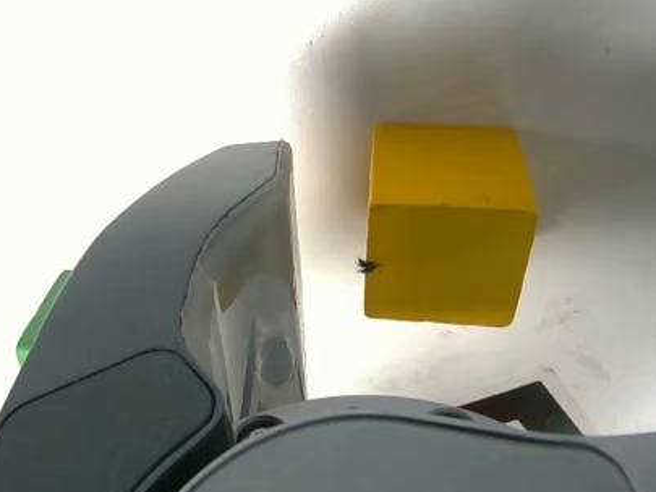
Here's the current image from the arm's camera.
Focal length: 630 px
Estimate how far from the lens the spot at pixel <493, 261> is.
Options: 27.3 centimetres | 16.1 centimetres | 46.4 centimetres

16.1 centimetres

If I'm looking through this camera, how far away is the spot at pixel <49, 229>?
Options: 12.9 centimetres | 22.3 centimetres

22.3 centimetres

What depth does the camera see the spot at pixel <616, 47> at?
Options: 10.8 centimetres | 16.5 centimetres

16.5 centimetres

